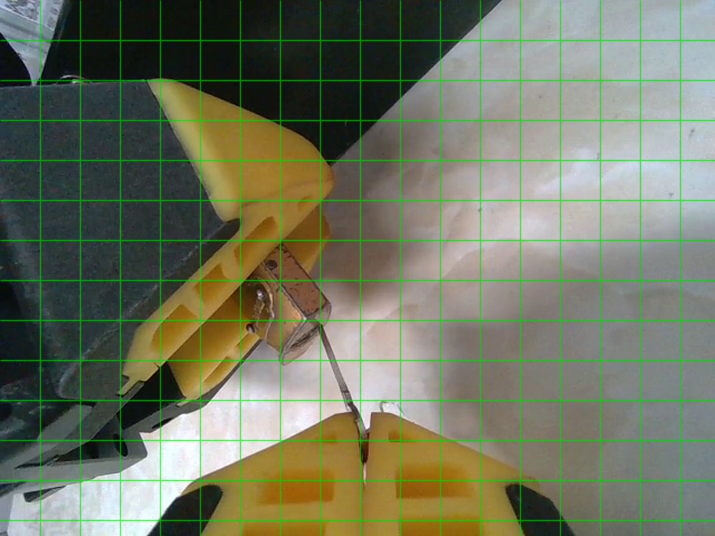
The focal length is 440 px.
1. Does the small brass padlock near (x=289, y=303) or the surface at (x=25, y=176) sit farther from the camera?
the small brass padlock near (x=289, y=303)
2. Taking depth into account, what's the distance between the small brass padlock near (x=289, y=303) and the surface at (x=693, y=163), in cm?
around 8.2 centimetres
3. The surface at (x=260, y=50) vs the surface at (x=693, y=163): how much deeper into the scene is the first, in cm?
around 4.9 centimetres
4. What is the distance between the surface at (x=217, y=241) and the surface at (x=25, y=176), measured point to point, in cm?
around 3.4 centimetres
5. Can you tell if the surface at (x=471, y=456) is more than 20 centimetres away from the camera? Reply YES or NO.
NO
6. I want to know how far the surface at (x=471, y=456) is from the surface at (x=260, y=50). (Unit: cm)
around 11.9 centimetres
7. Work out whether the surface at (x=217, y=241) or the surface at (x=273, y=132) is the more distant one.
the surface at (x=273, y=132)
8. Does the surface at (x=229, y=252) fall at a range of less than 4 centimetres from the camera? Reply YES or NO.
NO
